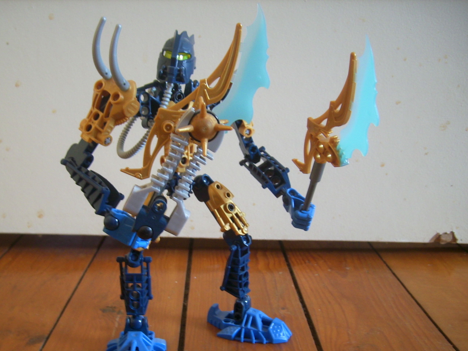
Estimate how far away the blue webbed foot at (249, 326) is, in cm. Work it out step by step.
Edges: (207, 320), (289, 329)
Physical size ≈ 6.7 cm
Size in the image = √((289 − 207)² + (329 − 320)²) = 82 px
Focal length ≈ 520 px
Depth = focal length × physical size / size in the image = 520 × 6.7 / 82 = 42.5 cm
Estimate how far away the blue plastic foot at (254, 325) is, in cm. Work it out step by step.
Edges: (207, 320), (290, 330)
Physical size ≈ 6.8 cm
Size in the image = √((290 − 207)² + (330 − 320)²) = 84 px
Depth = focal length × physical size / size in the image = 520 × 6.8 / 84 = 42.1 cm
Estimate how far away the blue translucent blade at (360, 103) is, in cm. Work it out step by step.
Edges: (369, 40), (340, 165)
Physical size ≈ 7.6 cm
Size in the image = √((369 − 340)² + (165 − 40)²) = 128 px
Depth = focal length × physical size / size in the image = 520 × 7.6 / 128 = 30.9 cm
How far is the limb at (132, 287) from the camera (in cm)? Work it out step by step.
Edges: (133, 249), (136, 331)
Physical size ≈ 6.0 cm
Size in the image = √((136 − 133)² + (331 − 249)²) = 82 px
Depth = focal length × physical size / size in the image = 520 × 6.0 / 82 = 38.0 cm
